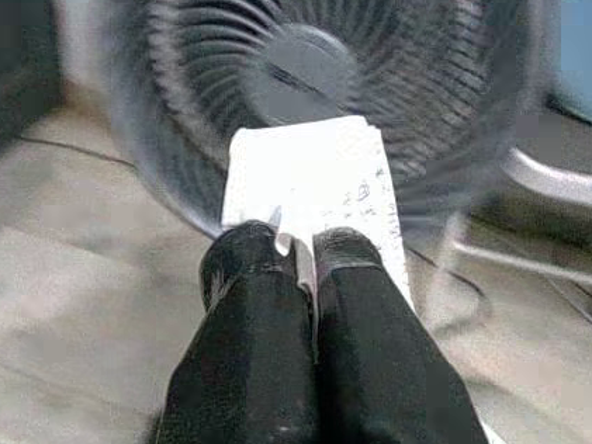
(1) Find the real distance, not the image one, between pixel (61,429) and pixel (339,329). Report lengths in cm. Format: JSON
Solution: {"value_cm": 87.4}
(2) How far does the camera sit from pixel (80,440)? Report lengths in cm. Format: JSON
Solution: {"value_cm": 80.9}
(3) Pixel (339,329) is how far from the camera? Report lengths in cm. Format: JSON
Solution: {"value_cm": 7.0}
(4) Is pixel (564,350) further away from the camera than pixel (492,138)? Format: JSON
Solution: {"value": true}
(5) Which is closer to the camera if you compare pixel (103,302) and pixel (61,429)? Format: JSON
Solution: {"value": "pixel (61,429)"}
